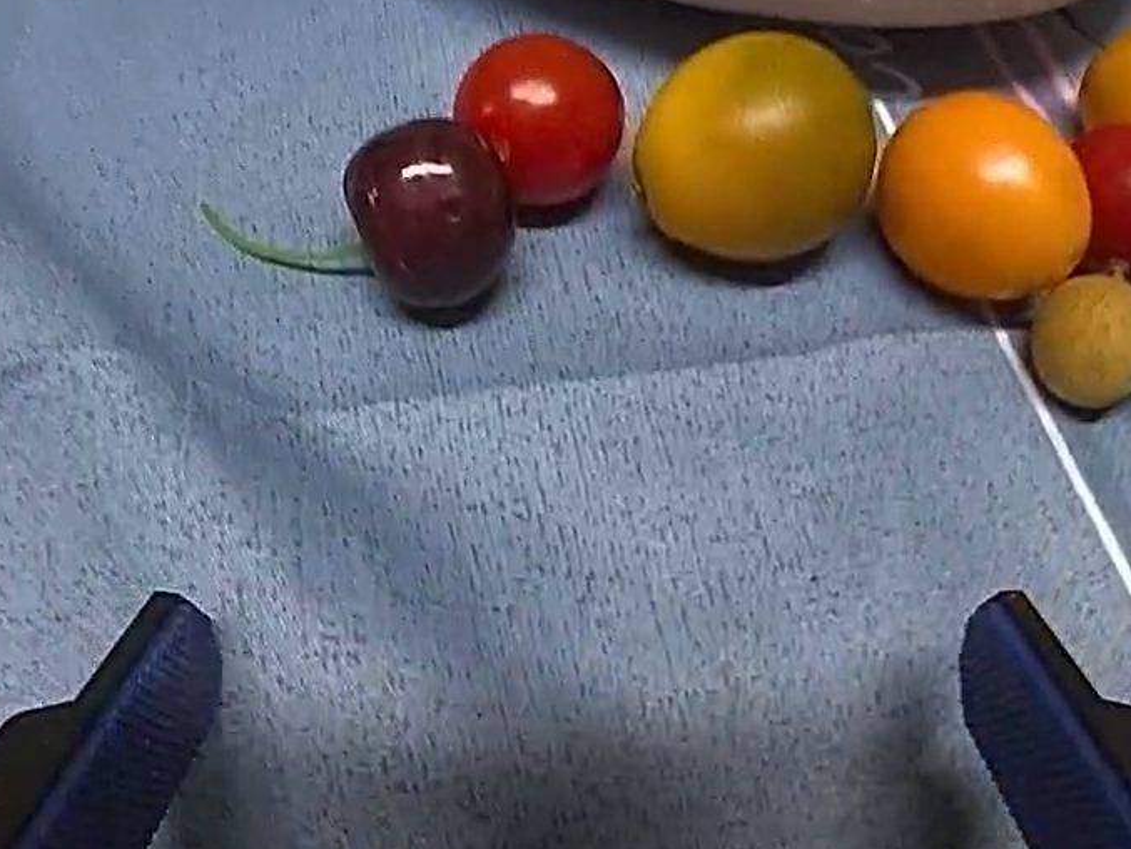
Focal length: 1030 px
If the red tomato at (545, 99) is going to bump into the yellow fruit at (759, 137) by moving sideways, it has to move which way in the picture, right or left?
Answer:
right
After turning the image 90 degrees clockwise, is the yellow fruit at (759, 137) below or above the red tomato at (545, 99)?
Answer:
below
